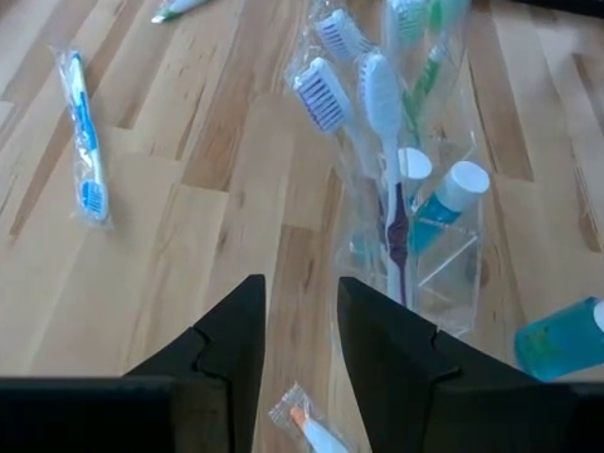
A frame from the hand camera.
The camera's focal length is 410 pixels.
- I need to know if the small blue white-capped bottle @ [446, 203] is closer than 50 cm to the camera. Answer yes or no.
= yes
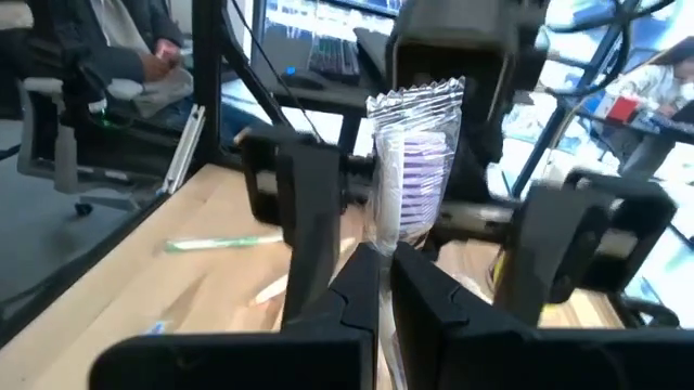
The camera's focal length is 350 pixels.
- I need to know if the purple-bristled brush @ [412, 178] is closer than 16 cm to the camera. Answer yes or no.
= yes
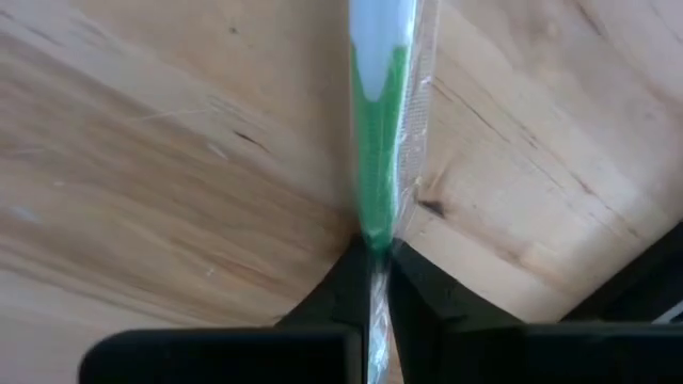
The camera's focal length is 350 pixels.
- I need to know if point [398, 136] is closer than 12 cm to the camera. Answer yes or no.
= yes
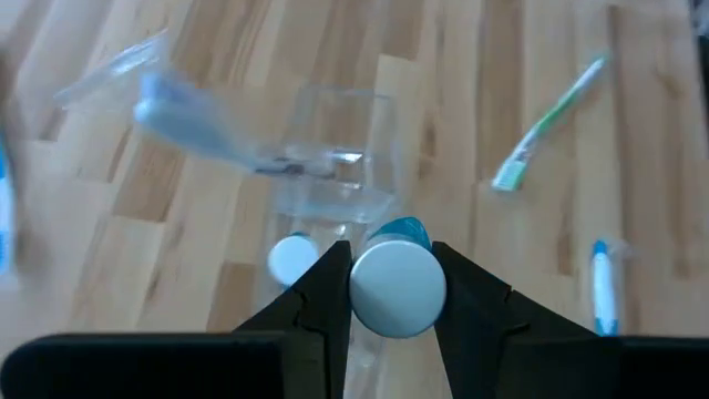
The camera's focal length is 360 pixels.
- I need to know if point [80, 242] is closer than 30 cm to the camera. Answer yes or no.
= yes
